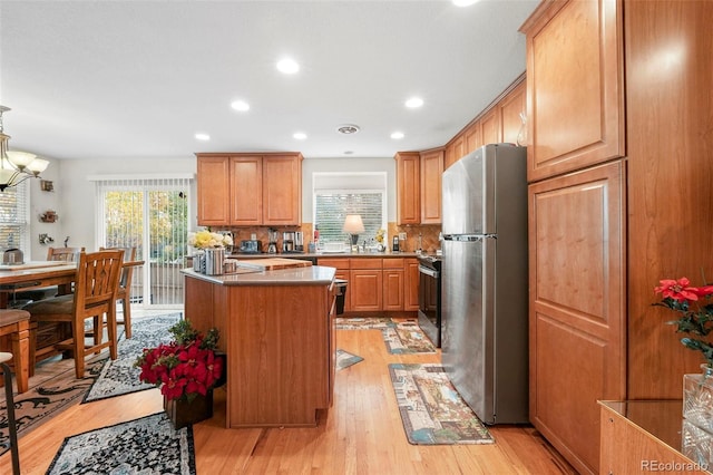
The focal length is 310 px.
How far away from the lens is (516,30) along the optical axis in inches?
72.9

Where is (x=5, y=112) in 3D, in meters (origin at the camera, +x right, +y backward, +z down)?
(-3.34, -3.00, -1.19)

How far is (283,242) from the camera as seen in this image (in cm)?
479

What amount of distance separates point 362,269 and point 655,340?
3286 mm

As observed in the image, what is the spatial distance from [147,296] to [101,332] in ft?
6.55

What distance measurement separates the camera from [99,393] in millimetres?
2287

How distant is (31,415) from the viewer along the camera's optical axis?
6.49 feet

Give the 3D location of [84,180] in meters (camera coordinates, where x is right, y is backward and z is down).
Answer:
(-4.27, -4.94, -0.90)

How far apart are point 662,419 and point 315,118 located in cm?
320

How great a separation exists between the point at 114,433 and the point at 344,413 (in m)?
1.33

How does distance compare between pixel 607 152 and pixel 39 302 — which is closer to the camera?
pixel 607 152

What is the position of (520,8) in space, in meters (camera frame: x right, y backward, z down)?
(0.87, -1.67, -1.21)

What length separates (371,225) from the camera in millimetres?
4961

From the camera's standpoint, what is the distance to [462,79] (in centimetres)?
244

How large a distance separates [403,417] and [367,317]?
2.51 metres

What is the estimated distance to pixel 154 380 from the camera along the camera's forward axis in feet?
6.01

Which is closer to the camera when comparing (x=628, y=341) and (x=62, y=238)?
(x=628, y=341)

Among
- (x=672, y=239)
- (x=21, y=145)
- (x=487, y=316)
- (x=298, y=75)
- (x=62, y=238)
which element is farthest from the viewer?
(x=62, y=238)

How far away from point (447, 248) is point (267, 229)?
3.25 m

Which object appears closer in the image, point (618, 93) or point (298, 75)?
point (618, 93)

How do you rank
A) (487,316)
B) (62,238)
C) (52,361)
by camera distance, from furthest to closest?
(62,238)
(52,361)
(487,316)

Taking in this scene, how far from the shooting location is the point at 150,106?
2.93 metres

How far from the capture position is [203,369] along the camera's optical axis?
1.84 metres
